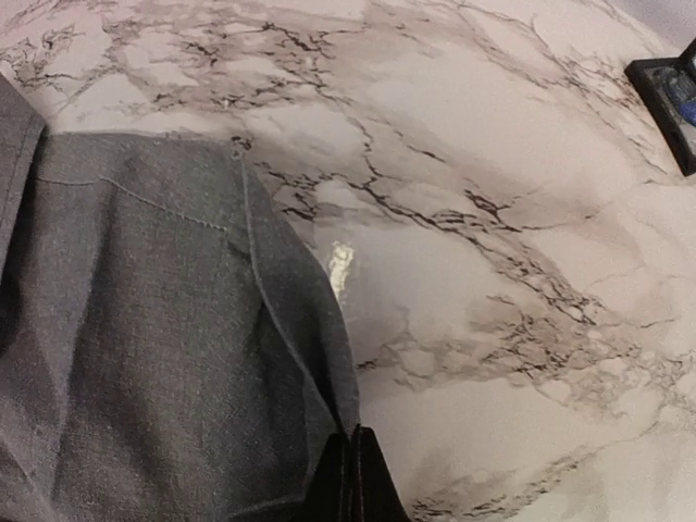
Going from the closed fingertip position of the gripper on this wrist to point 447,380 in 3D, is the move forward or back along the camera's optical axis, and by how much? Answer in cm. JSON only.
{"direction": "forward", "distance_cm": 1.8}

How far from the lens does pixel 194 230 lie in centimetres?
11.5

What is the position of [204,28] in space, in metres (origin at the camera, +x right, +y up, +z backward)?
(-0.059, 0.101, -0.137)

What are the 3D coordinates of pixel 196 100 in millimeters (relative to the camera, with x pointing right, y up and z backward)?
(-55, 61, -128)

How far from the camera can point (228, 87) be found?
13.0cm

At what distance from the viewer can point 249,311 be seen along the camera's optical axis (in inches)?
4.33

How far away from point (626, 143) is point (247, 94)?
0.174 meters

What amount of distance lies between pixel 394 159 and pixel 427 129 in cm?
1.9

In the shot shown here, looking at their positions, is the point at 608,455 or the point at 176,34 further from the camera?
the point at 176,34

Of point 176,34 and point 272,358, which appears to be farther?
point 176,34

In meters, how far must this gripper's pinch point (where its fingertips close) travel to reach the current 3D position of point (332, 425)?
0.011

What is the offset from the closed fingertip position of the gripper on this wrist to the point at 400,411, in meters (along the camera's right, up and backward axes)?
(0.018, 0.005, -0.015)

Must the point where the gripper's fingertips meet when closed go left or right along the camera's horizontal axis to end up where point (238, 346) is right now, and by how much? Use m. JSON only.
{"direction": "left", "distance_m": 0.031}

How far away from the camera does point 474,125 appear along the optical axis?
132mm

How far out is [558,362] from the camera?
4.49 inches

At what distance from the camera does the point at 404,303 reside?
0.116 metres

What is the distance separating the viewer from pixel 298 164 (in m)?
0.124

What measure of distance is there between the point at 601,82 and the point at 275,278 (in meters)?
0.186

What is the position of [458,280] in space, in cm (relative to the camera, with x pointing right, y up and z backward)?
(3.9, -0.7, -11.9)

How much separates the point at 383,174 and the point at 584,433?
0.400 ft

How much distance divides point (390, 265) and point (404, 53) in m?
0.090

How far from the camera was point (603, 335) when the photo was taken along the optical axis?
11.7 cm

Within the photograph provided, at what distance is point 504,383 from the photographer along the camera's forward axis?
0.112m

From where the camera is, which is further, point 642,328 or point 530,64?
point 530,64

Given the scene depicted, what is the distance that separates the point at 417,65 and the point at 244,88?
70mm
